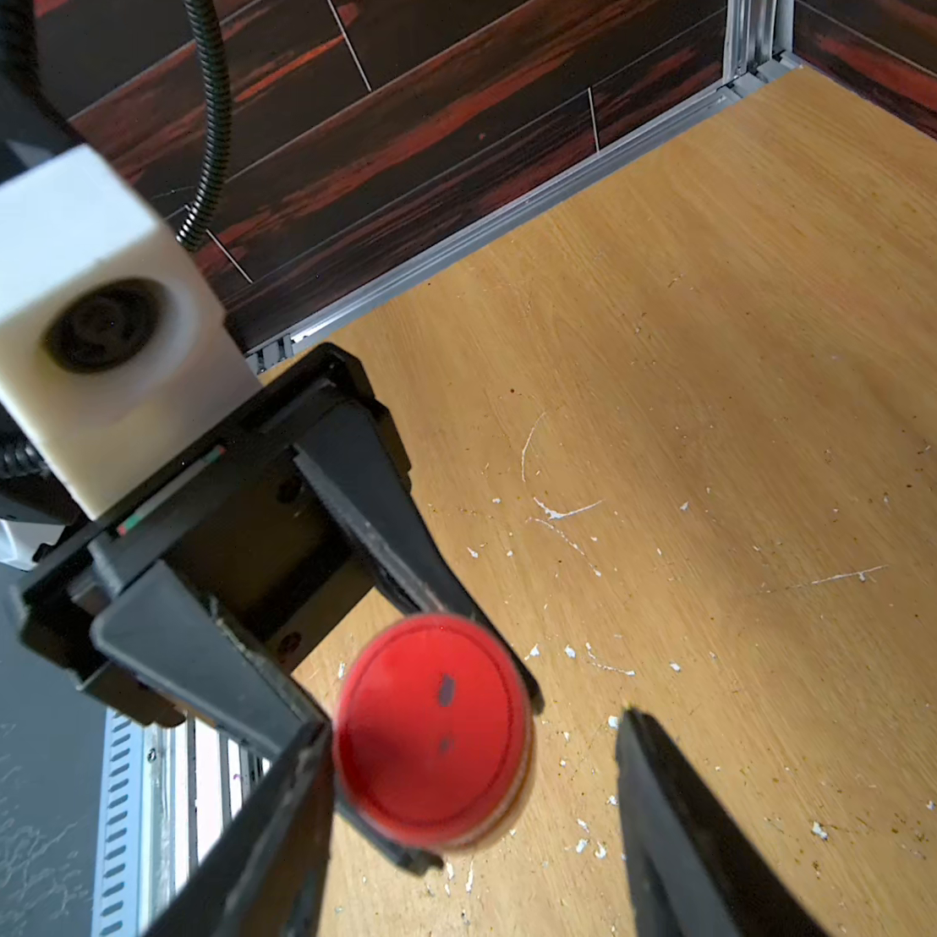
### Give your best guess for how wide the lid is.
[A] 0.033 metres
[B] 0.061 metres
[A]

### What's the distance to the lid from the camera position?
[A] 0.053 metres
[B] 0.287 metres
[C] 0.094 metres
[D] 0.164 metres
[C]

